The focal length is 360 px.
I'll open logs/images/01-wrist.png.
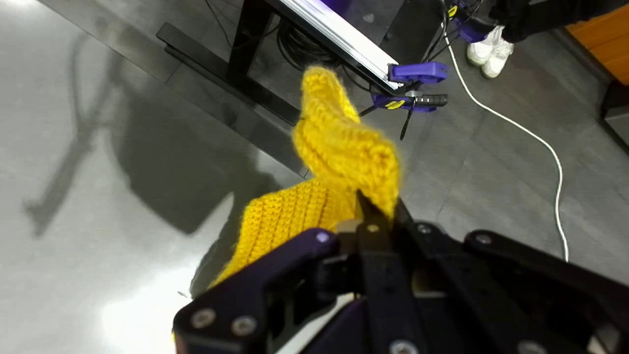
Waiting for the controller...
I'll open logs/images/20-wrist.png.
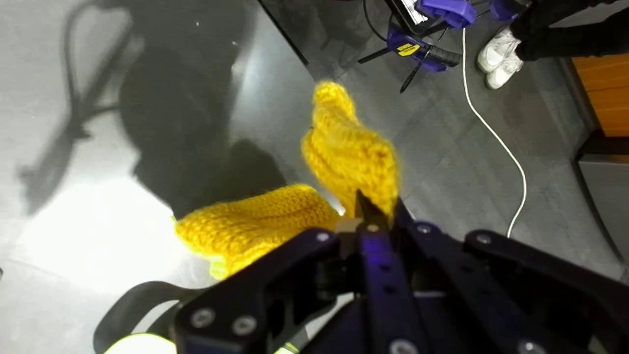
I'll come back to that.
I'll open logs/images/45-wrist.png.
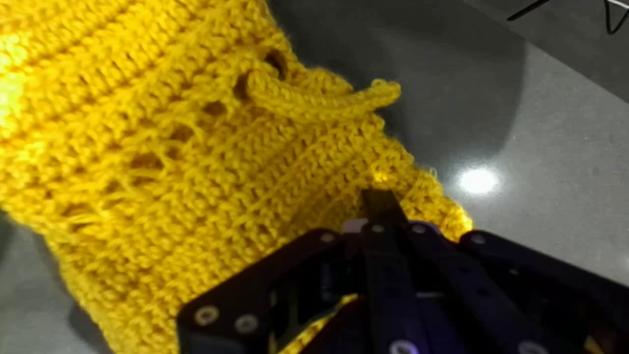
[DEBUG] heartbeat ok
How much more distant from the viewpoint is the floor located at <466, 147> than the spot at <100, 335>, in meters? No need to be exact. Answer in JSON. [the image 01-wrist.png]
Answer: {"answer_m": 1.3}
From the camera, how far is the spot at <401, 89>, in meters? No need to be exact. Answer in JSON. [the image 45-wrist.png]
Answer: {"answer_m": 0.2}
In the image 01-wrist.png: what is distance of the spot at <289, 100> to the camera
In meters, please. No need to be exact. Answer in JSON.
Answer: {"answer_m": 1.4}
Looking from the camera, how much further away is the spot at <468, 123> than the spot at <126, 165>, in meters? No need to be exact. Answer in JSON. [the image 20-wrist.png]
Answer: {"answer_m": 1.4}
